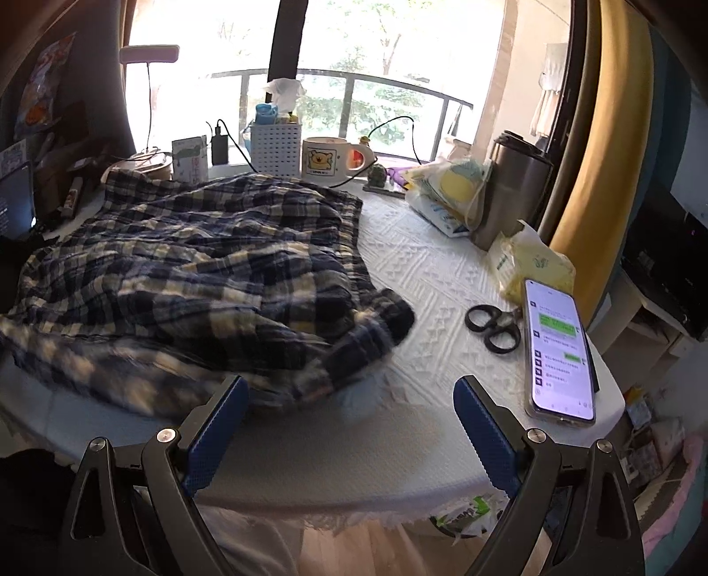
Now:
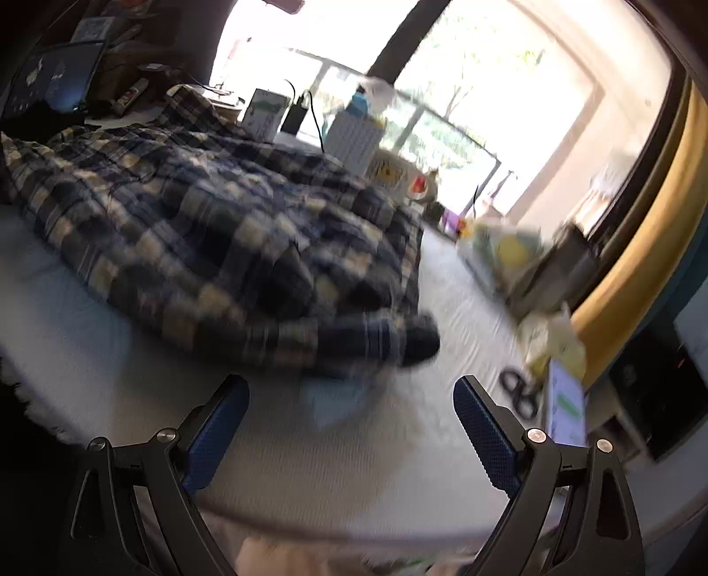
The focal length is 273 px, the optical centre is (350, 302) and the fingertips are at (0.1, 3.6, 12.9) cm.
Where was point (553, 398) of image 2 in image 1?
[534, 322]
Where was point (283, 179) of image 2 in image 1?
[219, 215]
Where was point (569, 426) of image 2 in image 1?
[561, 346]
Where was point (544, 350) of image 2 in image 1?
[515, 274]
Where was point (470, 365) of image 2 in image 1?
[427, 315]
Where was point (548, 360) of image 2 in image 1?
[523, 282]
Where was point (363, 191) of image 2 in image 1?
[287, 195]
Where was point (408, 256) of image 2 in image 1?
[343, 240]
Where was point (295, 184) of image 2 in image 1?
[230, 215]
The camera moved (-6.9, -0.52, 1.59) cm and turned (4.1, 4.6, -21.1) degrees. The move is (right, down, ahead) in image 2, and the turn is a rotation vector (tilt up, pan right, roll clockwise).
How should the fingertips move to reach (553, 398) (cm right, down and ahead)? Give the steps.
Match in image 1: (534, 322)
Lens distortion: too large to triangulate
Depth: about 20.2 cm
Right of the camera: about 20.1 cm
Down from the camera: about 9.5 cm
From the fingertips = (right, down, depth) - fingertips = (20.1, 9.5, 20.2) - (0.1, 3.6, 12.9) = (20.0, 5.9, 7.3) cm
Between the fingers? no
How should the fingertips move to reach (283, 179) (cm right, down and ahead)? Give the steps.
Match in image 1: (219, 215)
Lens distortion: too large to triangulate
Depth: about 29.8 cm
Right of the camera: about -8.1 cm
Down from the camera: about -14.8 cm
From the fingertips = (right, down, depth) - fingertips = (-8.1, -14.8, 29.8) - (0.1, 3.6, 12.9) = (-8.2, -18.4, 16.9) cm
Between the fingers? no
